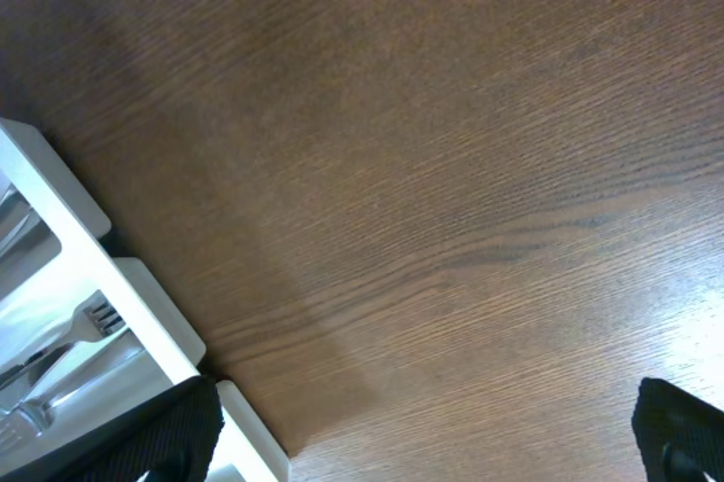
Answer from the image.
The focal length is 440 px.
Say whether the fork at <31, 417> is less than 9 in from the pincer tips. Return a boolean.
False

